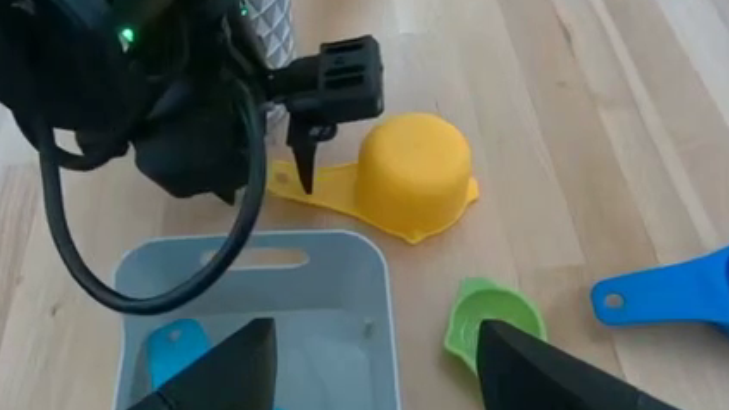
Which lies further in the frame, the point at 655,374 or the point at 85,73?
the point at 655,374

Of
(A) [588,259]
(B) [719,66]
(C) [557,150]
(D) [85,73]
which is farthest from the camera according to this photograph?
(B) [719,66]

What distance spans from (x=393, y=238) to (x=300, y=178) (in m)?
0.07

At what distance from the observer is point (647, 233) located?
0.38 m

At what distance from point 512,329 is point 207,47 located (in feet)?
0.74

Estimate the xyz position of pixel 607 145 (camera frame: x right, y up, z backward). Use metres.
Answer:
(0.181, 0.044, -0.427)

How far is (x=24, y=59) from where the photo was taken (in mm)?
199

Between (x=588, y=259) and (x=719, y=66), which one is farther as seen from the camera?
(x=719, y=66)

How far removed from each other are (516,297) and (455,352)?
0.173 feet

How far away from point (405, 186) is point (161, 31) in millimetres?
175

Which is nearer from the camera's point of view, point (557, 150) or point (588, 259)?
point (588, 259)

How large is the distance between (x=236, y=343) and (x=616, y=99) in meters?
0.44

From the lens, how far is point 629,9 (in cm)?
51.5

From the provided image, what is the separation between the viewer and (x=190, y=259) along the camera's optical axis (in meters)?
0.29

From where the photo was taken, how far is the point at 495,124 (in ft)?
1.44

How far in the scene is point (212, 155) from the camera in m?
0.26

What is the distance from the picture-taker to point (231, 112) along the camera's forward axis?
10.34 inches

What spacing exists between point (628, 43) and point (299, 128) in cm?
32.5

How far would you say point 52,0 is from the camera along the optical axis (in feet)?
0.59

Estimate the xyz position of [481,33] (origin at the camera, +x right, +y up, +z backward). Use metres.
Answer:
(0.101, 0.148, -0.497)

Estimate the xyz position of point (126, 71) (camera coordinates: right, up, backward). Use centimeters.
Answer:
(-9.0, 5.0, -20.8)

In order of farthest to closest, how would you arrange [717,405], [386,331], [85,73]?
[717,405]
[386,331]
[85,73]

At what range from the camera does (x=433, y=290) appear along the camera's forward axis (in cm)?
35.7
